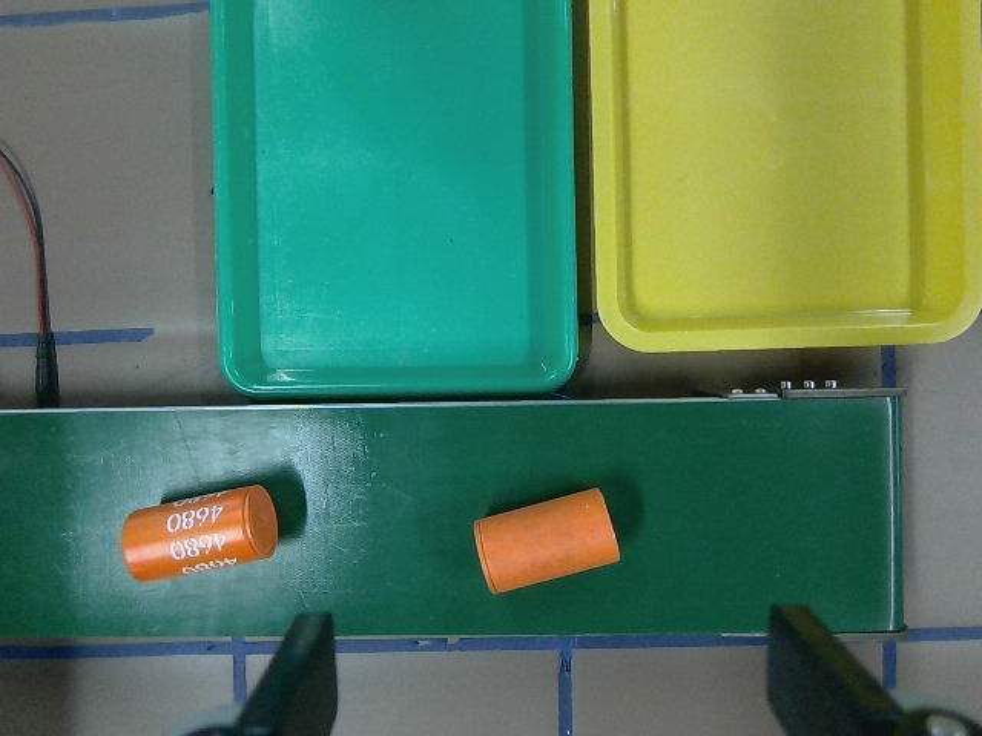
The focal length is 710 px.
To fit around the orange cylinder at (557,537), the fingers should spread 5 centimeters.
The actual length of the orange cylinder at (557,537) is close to 8 centimeters.
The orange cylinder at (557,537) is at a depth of 43 centimeters.
